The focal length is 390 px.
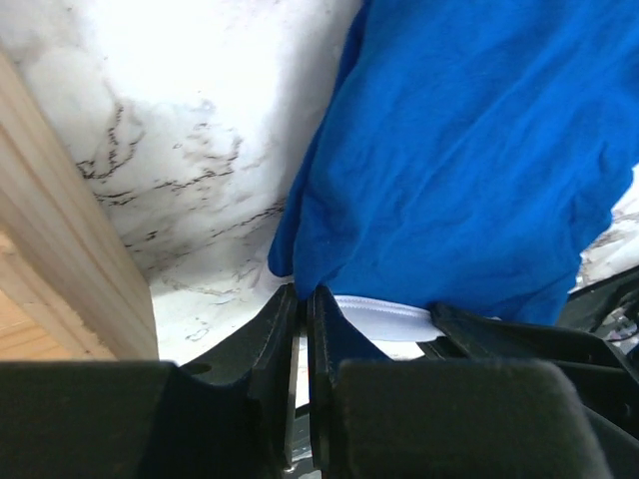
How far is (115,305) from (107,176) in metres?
0.04

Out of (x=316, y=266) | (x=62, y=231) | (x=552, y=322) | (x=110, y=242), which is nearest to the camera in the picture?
(x=62, y=231)

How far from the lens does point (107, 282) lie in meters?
0.10

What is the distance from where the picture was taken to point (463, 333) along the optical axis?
169mm

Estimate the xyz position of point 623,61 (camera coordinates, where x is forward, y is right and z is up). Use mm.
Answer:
(146, 113, 69)

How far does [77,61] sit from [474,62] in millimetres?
110

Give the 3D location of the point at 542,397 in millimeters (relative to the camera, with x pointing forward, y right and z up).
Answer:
(32, 18, -12)

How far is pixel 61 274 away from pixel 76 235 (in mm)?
17

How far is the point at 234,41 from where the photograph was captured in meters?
0.10

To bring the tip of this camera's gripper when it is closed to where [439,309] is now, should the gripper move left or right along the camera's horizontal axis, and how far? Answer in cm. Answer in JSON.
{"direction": "right", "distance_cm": 6.1}

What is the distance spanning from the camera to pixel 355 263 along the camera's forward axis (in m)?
0.16

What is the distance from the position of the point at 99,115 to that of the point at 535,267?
20.0 centimetres

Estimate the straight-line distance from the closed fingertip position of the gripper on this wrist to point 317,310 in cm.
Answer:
3.4

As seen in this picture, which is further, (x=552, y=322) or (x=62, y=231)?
(x=552, y=322)

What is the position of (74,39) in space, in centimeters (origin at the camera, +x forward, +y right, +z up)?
(8.5, -5.4, 4.5)

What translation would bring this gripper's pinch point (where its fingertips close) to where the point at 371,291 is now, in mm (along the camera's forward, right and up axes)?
(26, 29, -2)

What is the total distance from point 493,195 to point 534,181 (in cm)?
2.1

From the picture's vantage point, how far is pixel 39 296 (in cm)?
6.7

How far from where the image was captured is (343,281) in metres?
0.17

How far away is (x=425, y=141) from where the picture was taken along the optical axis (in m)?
0.14

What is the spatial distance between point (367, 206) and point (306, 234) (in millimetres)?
24

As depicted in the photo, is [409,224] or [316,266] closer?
[316,266]

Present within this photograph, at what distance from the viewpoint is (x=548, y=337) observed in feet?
0.59

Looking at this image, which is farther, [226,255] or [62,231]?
[226,255]

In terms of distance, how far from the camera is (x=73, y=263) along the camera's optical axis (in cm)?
7.9

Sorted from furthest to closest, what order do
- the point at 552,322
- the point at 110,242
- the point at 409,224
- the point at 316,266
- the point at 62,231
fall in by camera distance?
the point at 552,322 > the point at 409,224 > the point at 316,266 > the point at 110,242 > the point at 62,231

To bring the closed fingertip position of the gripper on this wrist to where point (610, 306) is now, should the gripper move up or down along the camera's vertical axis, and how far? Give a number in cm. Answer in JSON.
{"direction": "down", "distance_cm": 4.0}
